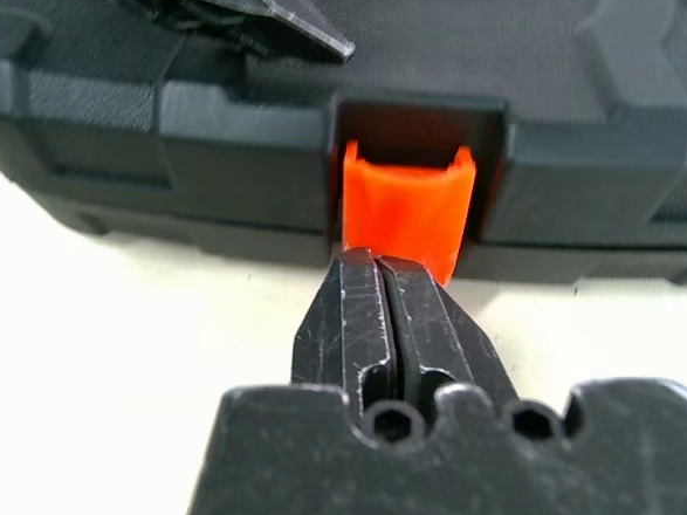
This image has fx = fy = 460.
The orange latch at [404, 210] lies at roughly 9 centimeters from the camera.
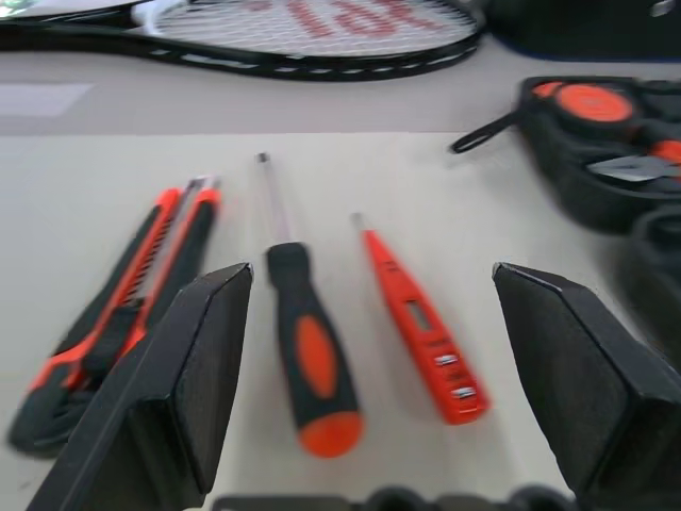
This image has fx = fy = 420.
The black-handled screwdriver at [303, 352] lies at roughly 15 centimeters from the camera.
